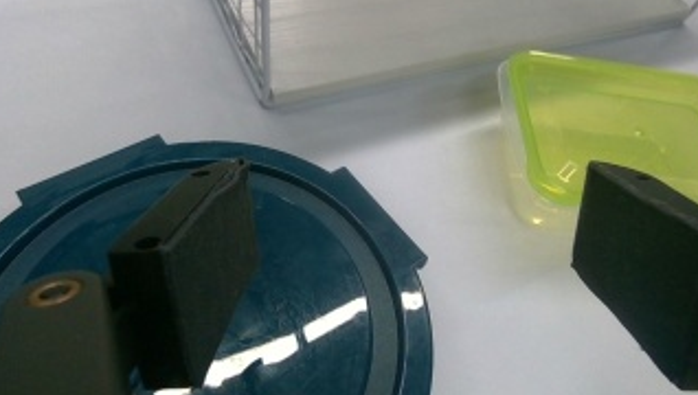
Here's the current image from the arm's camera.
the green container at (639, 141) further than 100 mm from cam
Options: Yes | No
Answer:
Yes
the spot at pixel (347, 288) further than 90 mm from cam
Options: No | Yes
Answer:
Yes
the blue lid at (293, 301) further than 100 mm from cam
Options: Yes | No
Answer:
Yes
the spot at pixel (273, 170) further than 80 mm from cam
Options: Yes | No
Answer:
Yes
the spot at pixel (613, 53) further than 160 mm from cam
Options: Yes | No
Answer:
Yes
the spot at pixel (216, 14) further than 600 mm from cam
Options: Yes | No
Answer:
No
